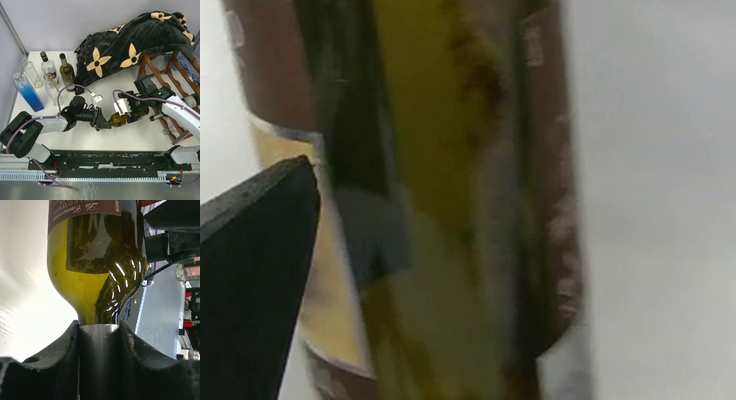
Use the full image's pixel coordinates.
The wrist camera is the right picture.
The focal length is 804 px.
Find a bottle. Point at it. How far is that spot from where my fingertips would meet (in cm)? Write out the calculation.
Where the fingertips would meet: pixel (545, 174), depth ≈ 15.0 cm
Bottle: pixel (403, 119), depth ≈ 15.5 cm
Ahead = object depth − fingertip depth = 15.5 − 15.0 = 0.5 cm
Right of the fingertips ≈ -2.7 cm
Down from the fingertips ≈ -1.0 cm
Total distance = √(ahead² + right² + down²) = √(0.5² + (-2.7)² + (-1.0)²) = 2.9 cm
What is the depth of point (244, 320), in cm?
11.3
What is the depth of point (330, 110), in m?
0.156
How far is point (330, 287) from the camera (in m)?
0.173
